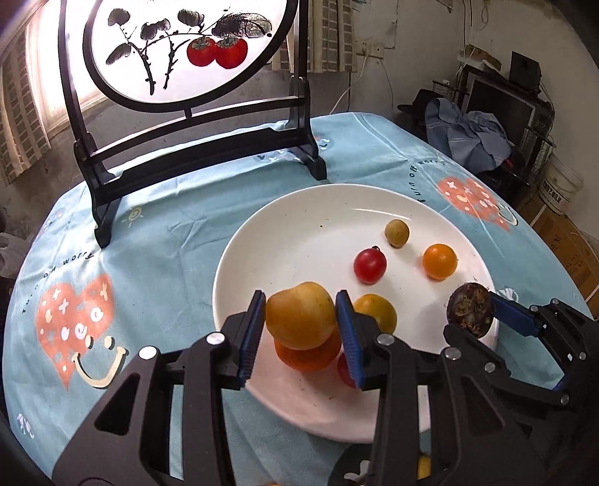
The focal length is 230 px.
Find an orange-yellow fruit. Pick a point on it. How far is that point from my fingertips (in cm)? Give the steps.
Where the fingertips would meet: at (299, 297), depth ≈ 13.1 cm
Orange-yellow fruit: at (300, 314), depth ≈ 11.1 cm
Forward = object depth - fingertip depth = 11.1 - 13.1 = -2.0 cm
Right of the fingertips ≈ 0.1 cm
Down from the fingertips ≈ 0.4 cm
Total distance = sqrt(forward^2 + right^2 + down^2) = sqrt((-2.0)^2 + 0.1^2 + 0.4^2) = 2.0 cm
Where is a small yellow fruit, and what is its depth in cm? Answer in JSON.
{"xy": [396, 230], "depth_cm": 22.5}
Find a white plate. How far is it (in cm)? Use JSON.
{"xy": [310, 233], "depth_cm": 24.7}
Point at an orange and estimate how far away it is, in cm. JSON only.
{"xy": [440, 260], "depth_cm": 18.9}
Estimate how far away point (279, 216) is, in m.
0.238
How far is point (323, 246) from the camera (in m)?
0.238
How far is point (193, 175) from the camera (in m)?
0.342
